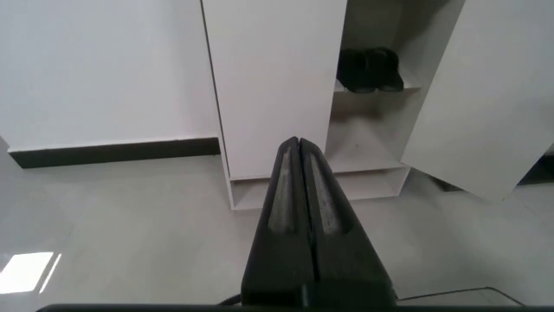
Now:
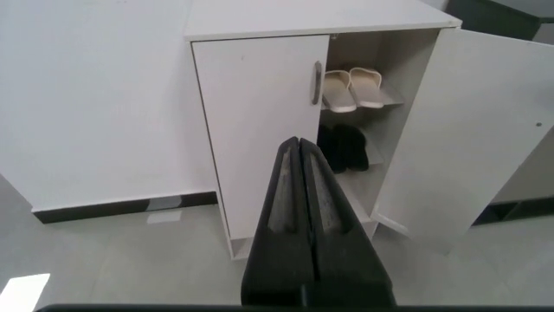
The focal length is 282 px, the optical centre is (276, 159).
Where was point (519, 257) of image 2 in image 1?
out of view
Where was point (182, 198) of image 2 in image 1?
[180, 144]
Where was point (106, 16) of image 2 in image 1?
out of view
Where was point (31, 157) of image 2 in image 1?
[4, 76]
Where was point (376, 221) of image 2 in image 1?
[407, 166]
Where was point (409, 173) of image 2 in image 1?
[454, 94]
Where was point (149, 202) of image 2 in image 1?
[142, 148]
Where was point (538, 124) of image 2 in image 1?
out of view
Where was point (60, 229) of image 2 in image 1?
[40, 174]
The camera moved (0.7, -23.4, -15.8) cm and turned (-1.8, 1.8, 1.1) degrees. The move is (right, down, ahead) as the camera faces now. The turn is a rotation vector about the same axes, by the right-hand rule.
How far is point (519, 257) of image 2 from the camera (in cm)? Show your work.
Same point in image 1: out of view, so can't triangulate
Depth ≈ 112.6 cm
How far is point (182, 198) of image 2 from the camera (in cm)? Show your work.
Same point in image 1: (180, 144)
Lens distortion: small
With the camera's turn undone = (180, 144) rotated by (1.8, -1.8, -1.1) degrees = (169, 137)
Parallax in y = 137 − 198 = -61 px
Pixels from centre = 137 − 159 = -22 px
Depth = (focal length × move down − pixels from centre × move ahead) ÷ parallax = (282 × (-23.4) − (-22) × (-15.8)) ÷ (-61) = (-6598.8 − 347.6) ÷ (-61) = -6946.4 ÷ (-61) = 113.9 cm
